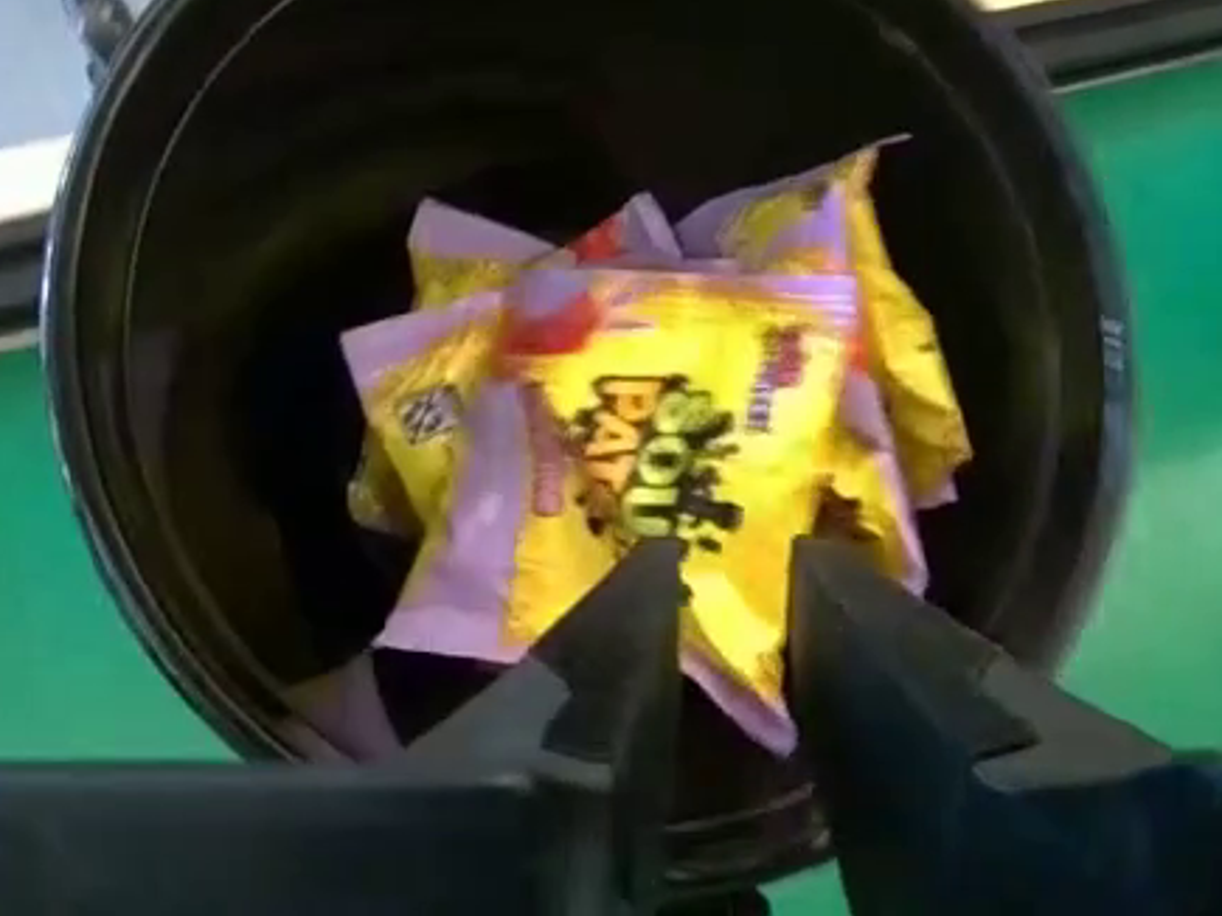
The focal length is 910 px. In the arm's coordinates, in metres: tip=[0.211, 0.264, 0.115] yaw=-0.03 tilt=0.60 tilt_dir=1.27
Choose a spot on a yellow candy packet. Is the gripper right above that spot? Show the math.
Yellow candy packet: at (655, 445)
Spot straight below the gripper: (706, 589)
Gap right in the image ≈ -0.006 m
Gap up in the image ≈ 0.023 m
Image right, in the arm's axes = (cos(yaw), sin(yaw)) = (cos(-0.03), sin(-0.03)) = (1.000, -0.030)
Image up, in the arm's axes = (-sin(yaw), cos(yaw)) = (0.030, 1.000)
Move = gap right · image right + gap up · image up = -0.006 · (1.000, -0.030) + 0.023 · (0.030, 1.000) = (-0.005, 0.023) m
New position = tip + move = (0.211, 0.264) + (-0.005, 0.023) = (0.206, 0.287) m
Length of the move = √((-0.005)² + 0.023²) = 0.024 m
Lined up (within 0.02 m)? 0.024 ≥ 0.02, so no
